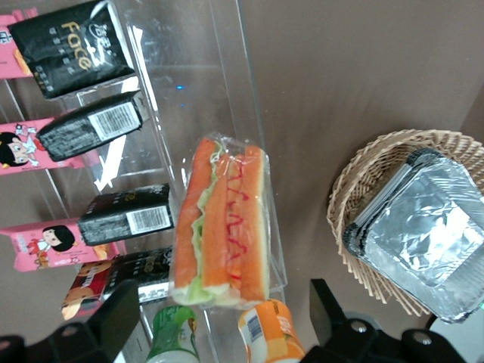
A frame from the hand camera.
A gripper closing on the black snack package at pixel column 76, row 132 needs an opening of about 3.0 cm.
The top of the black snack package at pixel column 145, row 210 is 14.5 cm above the table.
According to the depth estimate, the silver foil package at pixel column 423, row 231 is 40.4 cm from the camera.
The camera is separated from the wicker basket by 39.9 cm.
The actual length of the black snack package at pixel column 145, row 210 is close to 7.3 cm.
